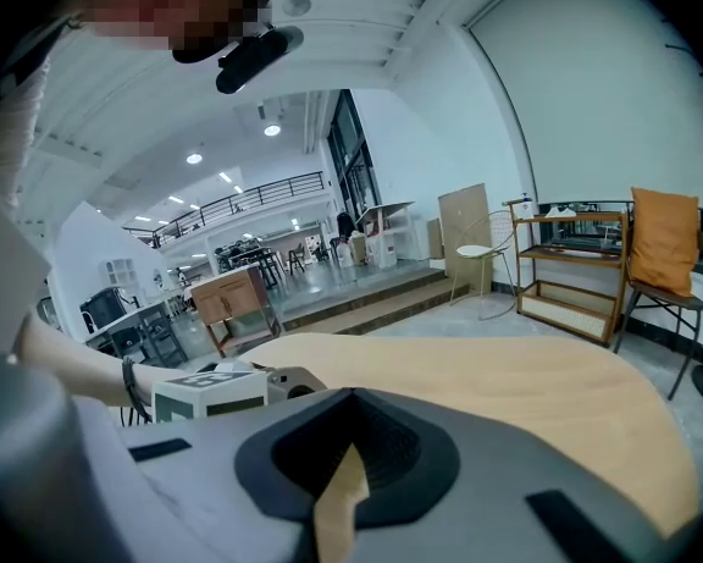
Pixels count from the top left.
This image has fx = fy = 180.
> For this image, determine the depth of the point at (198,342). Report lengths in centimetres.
Around 102 cm
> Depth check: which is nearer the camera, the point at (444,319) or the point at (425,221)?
The point at (444,319)
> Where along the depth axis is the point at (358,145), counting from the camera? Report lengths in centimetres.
Around 225 cm
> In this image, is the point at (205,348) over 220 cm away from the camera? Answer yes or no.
No
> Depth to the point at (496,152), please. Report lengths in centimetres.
Around 65 cm
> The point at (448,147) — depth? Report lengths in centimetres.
Around 90 cm
